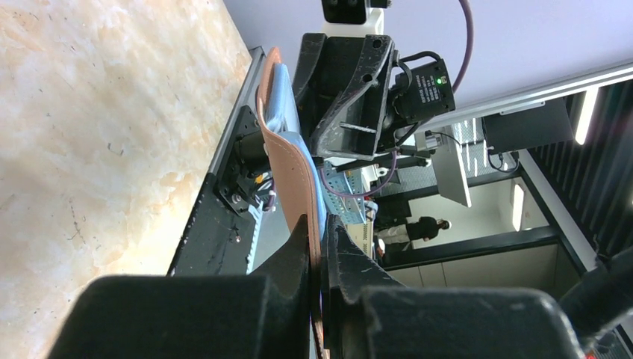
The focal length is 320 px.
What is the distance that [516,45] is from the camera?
26.15 inches

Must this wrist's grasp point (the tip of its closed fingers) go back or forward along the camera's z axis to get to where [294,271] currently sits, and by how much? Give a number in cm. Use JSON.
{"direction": "back", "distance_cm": 6.4}

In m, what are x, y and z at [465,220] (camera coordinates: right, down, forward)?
(1.937, 0.548, 4.336)

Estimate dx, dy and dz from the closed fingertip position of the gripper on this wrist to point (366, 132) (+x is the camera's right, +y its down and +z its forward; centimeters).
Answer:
(3.7, -5.8, 11.9)

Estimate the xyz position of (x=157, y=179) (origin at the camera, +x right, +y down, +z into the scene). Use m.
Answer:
(-0.164, 0.000, 0.320)

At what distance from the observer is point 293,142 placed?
0.467 ft

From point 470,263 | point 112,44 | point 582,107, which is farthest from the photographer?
point 470,263

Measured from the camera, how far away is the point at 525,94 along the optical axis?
2.413ft

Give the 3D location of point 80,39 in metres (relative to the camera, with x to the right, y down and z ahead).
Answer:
(-0.204, -0.118, 0.270)

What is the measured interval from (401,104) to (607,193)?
406.0 cm

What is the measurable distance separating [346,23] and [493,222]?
15.145ft

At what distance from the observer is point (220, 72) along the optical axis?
496mm

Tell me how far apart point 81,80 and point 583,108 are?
4.152m

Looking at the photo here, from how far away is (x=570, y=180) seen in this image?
12.377 ft

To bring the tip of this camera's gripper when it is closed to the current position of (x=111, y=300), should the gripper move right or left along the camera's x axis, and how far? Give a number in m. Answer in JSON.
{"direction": "left", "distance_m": 0.022}

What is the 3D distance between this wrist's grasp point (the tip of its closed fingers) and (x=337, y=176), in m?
0.665

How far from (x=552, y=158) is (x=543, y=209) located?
64.5 cm

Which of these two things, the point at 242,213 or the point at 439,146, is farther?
the point at 439,146

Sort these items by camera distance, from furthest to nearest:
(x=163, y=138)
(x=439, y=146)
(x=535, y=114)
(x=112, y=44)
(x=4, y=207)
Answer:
(x=439, y=146)
(x=535, y=114)
(x=163, y=138)
(x=112, y=44)
(x=4, y=207)

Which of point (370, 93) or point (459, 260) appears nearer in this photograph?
point (370, 93)

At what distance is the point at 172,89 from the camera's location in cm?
37.3

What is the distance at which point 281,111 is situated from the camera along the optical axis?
16.3 cm

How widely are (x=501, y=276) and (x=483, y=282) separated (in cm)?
23.7

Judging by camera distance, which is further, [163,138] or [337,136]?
[163,138]

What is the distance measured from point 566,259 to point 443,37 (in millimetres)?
4420

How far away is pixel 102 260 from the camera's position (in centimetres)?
24.5

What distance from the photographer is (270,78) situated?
17.9 cm
